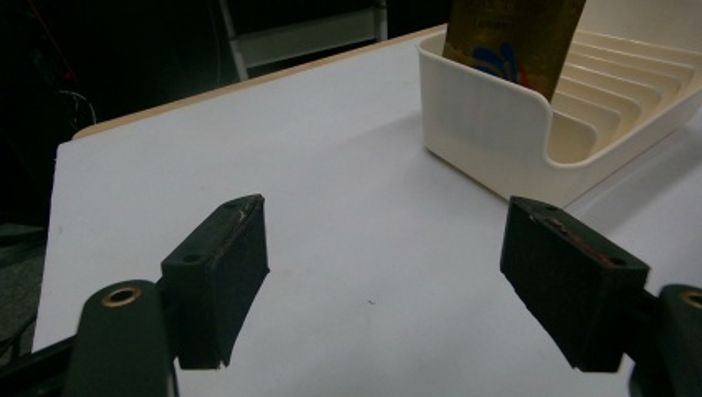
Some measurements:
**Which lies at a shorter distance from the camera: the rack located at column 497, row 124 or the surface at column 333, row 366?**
Should be the surface at column 333, row 366.

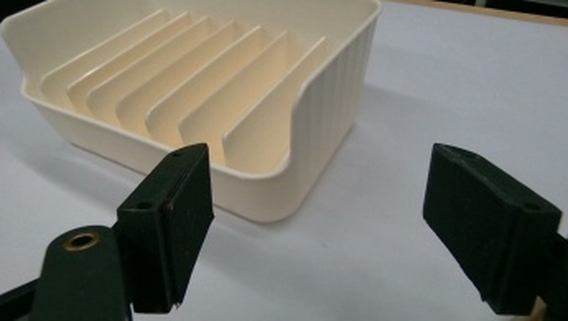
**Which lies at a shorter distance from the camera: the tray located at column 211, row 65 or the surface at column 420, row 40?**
Should be the tray located at column 211, row 65.

